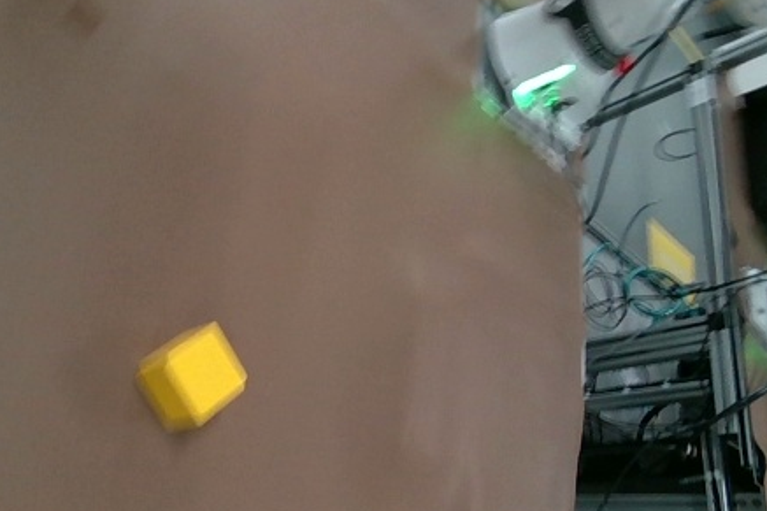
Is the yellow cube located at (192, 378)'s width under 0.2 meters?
yep

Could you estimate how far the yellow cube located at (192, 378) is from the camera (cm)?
48.7 centimeters

